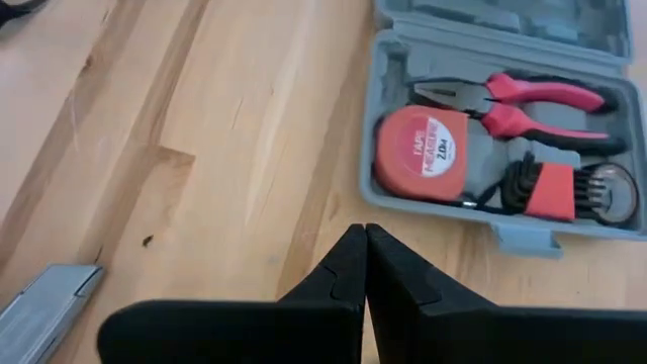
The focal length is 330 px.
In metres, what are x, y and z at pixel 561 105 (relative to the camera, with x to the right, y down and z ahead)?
(0.175, -0.059, 0.241)

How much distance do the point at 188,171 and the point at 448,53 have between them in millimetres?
196

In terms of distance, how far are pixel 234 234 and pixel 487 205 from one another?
0.164m

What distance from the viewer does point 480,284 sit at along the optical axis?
0.216 metres

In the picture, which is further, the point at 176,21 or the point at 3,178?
the point at 176,21

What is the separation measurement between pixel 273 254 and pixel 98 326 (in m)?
0.101

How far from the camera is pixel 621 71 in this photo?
0.255 m

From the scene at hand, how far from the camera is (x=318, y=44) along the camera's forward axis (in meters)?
0.241

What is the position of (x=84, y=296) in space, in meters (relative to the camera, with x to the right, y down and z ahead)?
(-0.129, 0.059, 0.172)

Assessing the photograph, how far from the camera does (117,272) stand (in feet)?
0.608

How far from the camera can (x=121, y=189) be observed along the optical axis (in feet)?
0.645

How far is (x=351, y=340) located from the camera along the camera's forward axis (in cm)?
3.6

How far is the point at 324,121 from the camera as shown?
0.227 meters

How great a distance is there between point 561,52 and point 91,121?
0.342 metres

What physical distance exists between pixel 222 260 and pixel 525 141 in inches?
8.49

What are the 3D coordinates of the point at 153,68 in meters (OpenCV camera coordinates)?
(-0.116, -0.079, 0.218)

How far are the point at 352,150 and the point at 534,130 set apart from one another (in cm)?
12.6

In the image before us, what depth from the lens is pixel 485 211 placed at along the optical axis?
0.694 ft

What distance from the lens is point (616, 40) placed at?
264 millimetres

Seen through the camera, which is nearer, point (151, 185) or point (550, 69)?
point (151, 185)
